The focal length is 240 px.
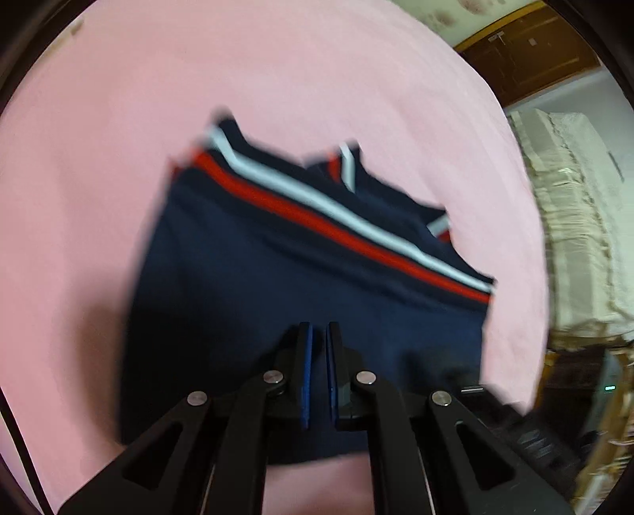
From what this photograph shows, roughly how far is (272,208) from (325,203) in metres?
0.034

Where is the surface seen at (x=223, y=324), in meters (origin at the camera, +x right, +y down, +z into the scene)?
(-0.046, 0.028, 0.112)

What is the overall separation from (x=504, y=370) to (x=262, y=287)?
0.398 metres

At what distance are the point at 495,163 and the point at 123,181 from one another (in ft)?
2.002

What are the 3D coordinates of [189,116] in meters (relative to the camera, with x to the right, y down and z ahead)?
(-0.086, -0.102, 0.125)

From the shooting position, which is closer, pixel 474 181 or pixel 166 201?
pixel 166 201

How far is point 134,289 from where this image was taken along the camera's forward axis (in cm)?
10.0

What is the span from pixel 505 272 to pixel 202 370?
42.7cm

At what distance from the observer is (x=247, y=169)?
125 millimetres

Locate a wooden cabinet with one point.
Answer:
[535, 52]

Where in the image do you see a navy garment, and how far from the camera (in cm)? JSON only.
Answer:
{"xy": [277, 297], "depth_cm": 12.5}

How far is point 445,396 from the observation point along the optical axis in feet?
0.210

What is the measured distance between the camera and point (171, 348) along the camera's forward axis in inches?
4.03

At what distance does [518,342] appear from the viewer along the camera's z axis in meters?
0.318

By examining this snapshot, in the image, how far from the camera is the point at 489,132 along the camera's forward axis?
17.62 inches

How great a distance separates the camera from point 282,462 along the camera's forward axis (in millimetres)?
114

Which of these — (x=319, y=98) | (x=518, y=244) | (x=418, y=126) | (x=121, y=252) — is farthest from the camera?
(x=518, y=244)

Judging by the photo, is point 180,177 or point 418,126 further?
point 418,126

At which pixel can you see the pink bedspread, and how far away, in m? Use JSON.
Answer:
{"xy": [277, 79], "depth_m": 0.164}

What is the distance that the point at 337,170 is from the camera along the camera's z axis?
0.544ft
